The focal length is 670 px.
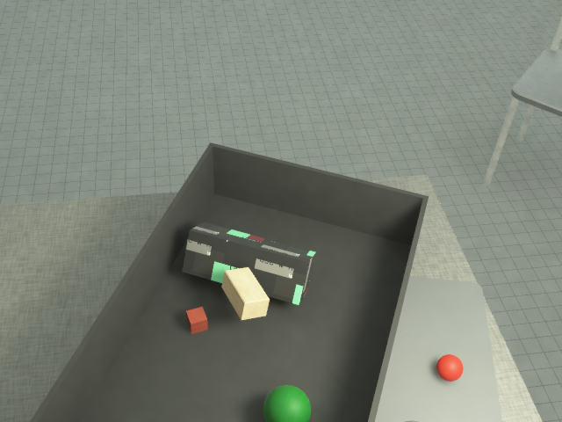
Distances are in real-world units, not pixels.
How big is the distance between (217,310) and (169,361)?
0.389 ft

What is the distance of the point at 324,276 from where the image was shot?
1.163 m

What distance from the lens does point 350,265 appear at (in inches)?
46.66

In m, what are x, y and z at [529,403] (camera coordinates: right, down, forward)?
(0.373, 0.287, 1.010)

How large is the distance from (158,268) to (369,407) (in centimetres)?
39.9

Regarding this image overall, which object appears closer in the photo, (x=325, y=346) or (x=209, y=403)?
(x=209, y=403)

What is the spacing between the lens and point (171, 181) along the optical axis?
2.717 meters

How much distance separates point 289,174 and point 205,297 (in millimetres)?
265

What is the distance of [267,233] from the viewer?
1230 mm

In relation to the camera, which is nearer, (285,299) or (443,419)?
(443,419)

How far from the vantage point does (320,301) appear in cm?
112.3

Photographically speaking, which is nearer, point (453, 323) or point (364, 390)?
point (364, 390)

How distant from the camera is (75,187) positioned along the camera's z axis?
266.3 centimetres

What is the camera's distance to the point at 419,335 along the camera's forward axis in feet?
3.562

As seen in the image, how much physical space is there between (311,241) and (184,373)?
1.130ft

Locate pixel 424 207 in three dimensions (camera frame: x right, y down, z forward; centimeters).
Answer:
(24.0, -0.5, 112.9)

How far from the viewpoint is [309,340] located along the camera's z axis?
1.067 m
